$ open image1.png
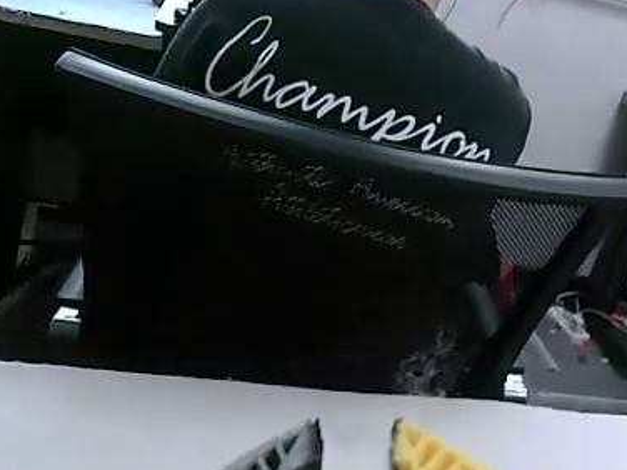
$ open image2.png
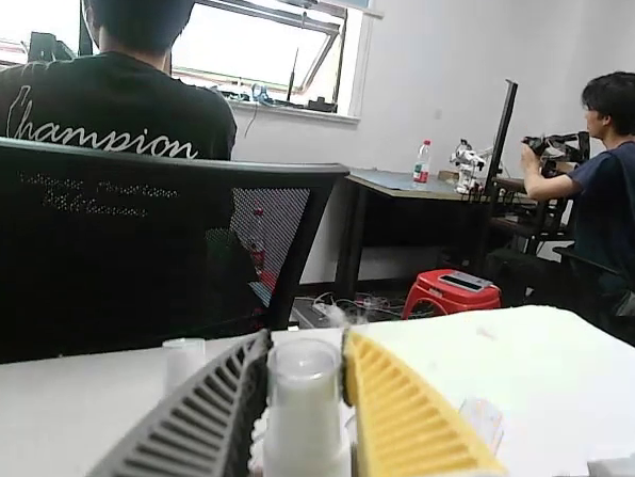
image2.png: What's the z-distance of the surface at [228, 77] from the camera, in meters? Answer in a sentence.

The depth of the surface at [228, 77] is 2.14 m.

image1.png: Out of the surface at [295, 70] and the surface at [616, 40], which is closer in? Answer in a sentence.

Comparing the surface at [295, 70] with the surface at [616, 40], the nearer to the camera is the surface at [295, 70].

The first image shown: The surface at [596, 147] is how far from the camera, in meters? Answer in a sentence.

The camera is separated from the surface at [596, 147] by 2.33 m.

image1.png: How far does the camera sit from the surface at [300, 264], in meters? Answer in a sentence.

The camera sees the surface at [300, 264] at a depth of 0.62 m.

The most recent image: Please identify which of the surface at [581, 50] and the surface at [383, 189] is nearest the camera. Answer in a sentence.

Measured from the camera, the closer of the surface at [581, 50] and the surface at [383, 189] is the surface at [383, 189].

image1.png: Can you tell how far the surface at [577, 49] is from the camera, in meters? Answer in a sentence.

The surface at [577, 49] appears at a camera distance of 2.18 m.

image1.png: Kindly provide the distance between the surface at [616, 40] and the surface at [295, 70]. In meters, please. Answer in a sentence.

A string stretched from the surface at [616, 40] to the surface at [295, 70] would measure 1.79 m.

